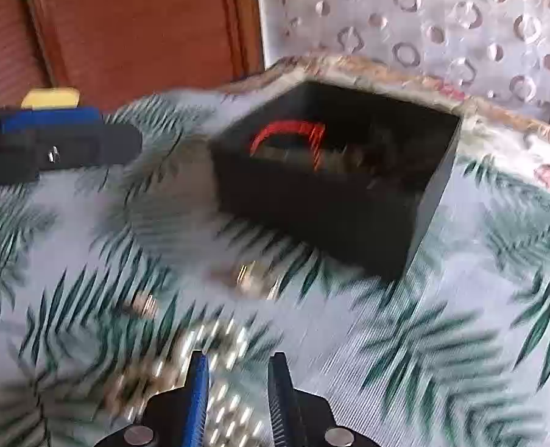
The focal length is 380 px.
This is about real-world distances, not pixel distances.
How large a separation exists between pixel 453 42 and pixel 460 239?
189.5cm

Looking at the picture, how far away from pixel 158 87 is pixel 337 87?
3.062ft

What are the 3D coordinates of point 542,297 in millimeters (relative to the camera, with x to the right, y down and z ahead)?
(164, 38, 182)

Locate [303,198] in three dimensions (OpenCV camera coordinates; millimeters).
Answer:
(15, -13, 201)

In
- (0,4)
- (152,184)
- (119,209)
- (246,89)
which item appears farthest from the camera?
(246,89)

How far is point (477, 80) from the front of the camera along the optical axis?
65.91 inches

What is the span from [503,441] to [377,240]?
11.7 cm

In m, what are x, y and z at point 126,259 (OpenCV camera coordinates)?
(-0.094, 0.022, 0.226)

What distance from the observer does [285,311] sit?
0.19m

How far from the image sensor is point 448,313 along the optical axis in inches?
7.09

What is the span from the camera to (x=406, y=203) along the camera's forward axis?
163mm

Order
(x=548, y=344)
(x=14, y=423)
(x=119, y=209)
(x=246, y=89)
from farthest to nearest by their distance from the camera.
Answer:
(x=246, y=89) → (x=119, y=209) → (x=548, y=344) → (x=14, y=423)

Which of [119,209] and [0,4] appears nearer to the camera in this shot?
[119,209]

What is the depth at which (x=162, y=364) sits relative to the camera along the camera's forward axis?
156 mm

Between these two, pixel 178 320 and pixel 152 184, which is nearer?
pixel 178 320

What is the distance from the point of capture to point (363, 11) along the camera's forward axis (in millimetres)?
1803

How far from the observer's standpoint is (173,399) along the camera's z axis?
0.09m

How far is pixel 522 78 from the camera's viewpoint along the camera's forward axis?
1.51 metres

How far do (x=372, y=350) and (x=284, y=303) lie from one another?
0.172ft

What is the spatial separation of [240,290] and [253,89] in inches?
39.39

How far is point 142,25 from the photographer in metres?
0.93

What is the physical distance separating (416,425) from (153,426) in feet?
0.38

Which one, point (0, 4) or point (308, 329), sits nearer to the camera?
point (308, 329)
